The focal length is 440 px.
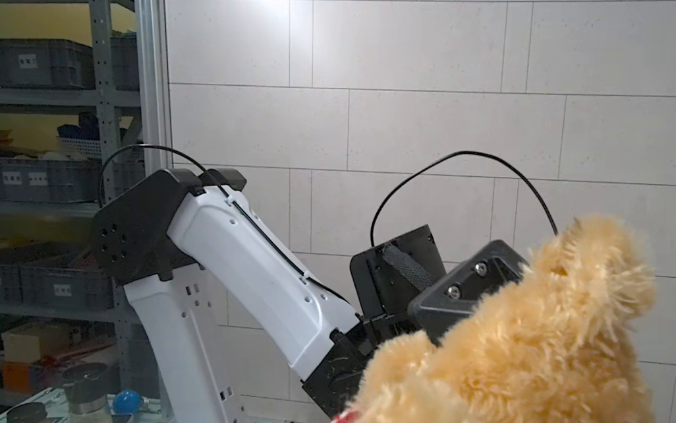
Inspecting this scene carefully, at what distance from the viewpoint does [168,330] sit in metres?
0.444

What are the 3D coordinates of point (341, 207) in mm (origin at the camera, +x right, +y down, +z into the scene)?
(10, -1, 743)

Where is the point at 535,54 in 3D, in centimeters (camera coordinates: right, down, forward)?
(30.2, -21.9, 66.3)

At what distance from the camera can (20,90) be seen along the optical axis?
7.002ft

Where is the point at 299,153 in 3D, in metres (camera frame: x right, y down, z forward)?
(-0.059, -0.083, 0.754)

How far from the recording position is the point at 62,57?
2061 millimetres

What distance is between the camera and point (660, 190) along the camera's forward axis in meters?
0.622

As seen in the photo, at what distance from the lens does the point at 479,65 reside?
26.92 inches

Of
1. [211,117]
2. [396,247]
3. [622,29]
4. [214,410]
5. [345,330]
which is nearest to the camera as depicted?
[396,247]

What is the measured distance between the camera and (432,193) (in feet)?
2.334

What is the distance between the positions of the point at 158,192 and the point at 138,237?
46 millimetres

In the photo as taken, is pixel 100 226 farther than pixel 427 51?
No

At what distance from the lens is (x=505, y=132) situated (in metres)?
0.680

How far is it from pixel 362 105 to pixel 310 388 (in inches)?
18.38

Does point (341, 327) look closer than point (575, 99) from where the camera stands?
Yes

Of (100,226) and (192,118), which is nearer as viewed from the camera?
(100,226)

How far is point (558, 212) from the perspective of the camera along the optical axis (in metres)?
0.665

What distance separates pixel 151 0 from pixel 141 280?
1.607 feet

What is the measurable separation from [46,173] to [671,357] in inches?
91.75

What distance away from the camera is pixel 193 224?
0.407 metres

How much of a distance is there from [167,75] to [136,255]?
0.443m

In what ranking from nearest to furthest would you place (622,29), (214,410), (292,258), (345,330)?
(345,330)
(292,258)
(214,410)
(622,29)

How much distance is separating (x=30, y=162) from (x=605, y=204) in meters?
2.271
